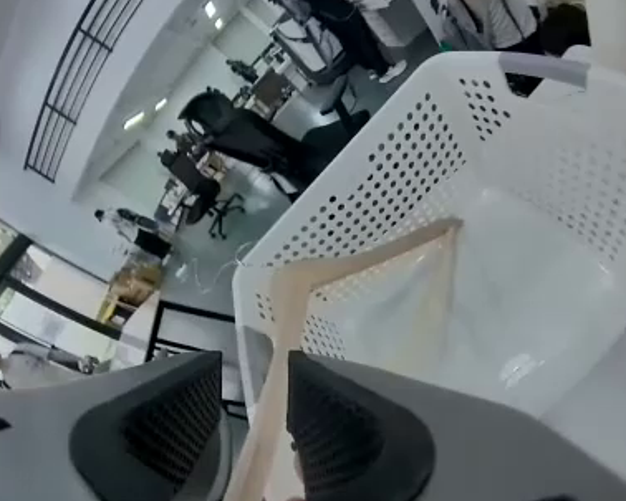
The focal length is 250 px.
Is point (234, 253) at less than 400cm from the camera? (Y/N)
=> Y
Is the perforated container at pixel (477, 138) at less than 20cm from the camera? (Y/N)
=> N
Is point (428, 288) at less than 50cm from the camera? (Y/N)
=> Y
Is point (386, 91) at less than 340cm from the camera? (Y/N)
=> Y
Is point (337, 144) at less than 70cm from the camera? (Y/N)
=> N
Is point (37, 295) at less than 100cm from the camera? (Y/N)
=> N
